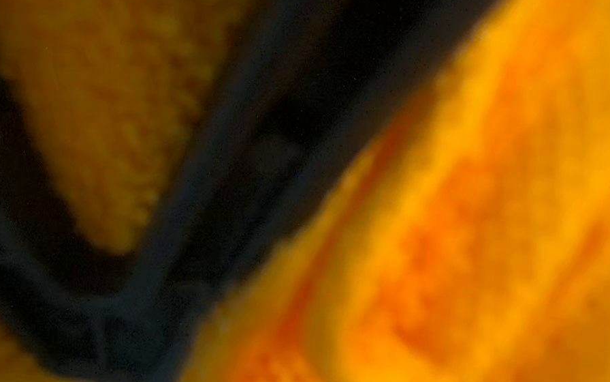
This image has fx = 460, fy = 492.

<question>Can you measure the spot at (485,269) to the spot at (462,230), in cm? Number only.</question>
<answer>0.4</answer>
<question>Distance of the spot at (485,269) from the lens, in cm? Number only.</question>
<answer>5.3</answer>
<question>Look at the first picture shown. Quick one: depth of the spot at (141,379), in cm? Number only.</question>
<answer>5.8</answer>
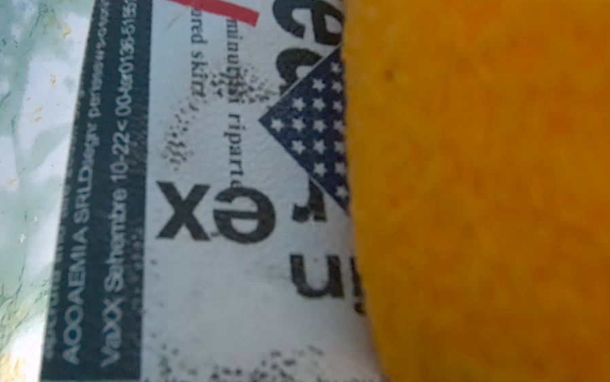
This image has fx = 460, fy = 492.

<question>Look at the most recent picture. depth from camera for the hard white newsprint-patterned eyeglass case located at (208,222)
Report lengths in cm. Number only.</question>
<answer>7.7</answer>
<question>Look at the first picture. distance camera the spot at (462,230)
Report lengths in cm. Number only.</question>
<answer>5.3</answer>
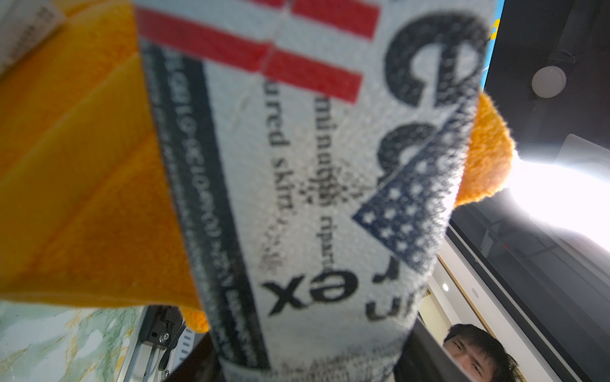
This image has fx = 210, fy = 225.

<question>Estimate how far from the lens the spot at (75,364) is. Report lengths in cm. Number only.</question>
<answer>26.1</answer>
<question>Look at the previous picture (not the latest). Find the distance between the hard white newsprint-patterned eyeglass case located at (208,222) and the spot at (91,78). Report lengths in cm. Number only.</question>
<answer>3.5</answer>
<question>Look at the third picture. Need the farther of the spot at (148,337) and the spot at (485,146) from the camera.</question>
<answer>spot at (148,337)</answer>
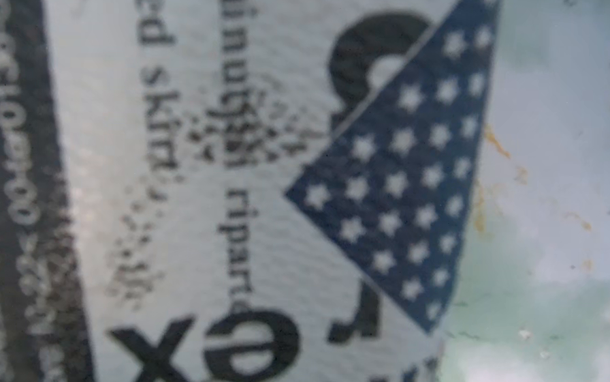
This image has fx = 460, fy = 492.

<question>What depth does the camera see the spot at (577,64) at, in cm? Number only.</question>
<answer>10.7</answer>
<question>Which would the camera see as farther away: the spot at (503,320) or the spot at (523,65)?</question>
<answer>spot at (503,320)</answer>
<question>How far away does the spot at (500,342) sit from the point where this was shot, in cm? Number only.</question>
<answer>14.2</answer>
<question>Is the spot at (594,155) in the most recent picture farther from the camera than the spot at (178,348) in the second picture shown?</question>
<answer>yes</answer>
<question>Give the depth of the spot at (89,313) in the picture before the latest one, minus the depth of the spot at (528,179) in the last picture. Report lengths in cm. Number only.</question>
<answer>17.3</answer>
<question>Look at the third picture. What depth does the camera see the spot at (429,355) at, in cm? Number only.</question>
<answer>6.3</answer>
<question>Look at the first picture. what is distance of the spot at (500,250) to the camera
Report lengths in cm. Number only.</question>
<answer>5.3</answer>
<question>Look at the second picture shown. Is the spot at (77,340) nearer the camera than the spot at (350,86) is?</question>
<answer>yes</answer>
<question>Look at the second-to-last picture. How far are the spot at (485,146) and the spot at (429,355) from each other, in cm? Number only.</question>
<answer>6.3</answer>
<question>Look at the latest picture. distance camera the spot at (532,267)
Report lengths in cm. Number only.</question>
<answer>13.2</answer>
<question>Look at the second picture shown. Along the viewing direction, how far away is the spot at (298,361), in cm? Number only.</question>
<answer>7.5</answer>
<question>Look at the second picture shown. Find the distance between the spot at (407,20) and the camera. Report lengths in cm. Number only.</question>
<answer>7.7</answer>
